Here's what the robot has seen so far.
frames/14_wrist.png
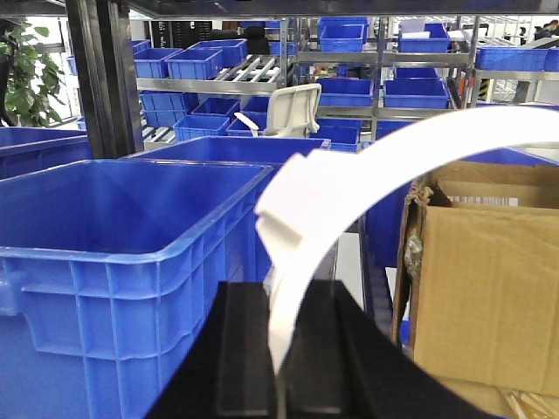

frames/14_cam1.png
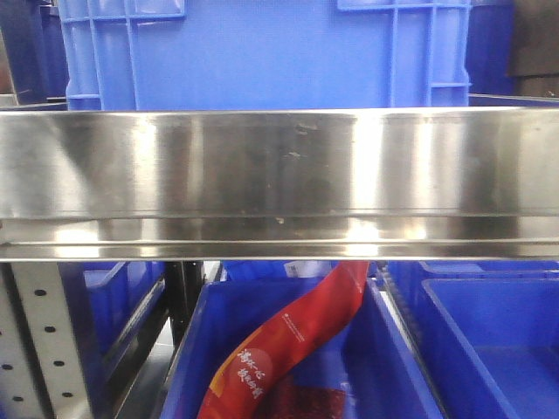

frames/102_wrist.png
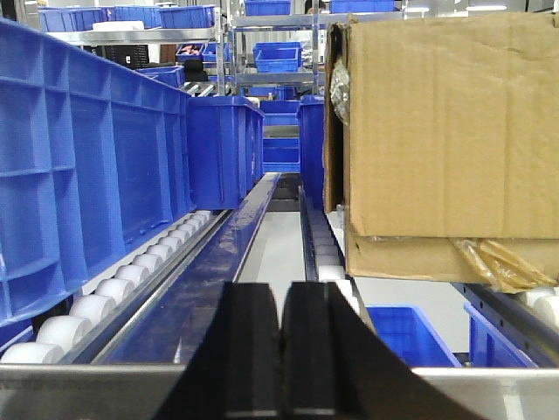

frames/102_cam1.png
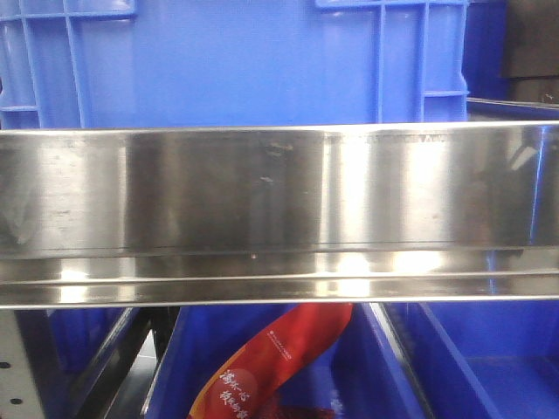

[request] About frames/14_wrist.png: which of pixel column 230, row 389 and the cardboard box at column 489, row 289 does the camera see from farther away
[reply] cardboard box at column 489, row 289
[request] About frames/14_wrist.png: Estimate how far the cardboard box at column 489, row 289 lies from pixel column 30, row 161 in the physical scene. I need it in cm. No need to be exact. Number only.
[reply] 89
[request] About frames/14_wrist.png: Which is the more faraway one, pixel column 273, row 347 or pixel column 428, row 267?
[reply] pixel column 428, row 267
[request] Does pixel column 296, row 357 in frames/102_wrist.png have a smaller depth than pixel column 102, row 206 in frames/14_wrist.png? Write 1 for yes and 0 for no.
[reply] 1
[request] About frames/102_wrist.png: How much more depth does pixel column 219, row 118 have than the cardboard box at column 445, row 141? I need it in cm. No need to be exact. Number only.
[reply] 31
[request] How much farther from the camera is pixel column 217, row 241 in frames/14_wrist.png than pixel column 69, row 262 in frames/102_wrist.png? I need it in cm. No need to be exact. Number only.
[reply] 13
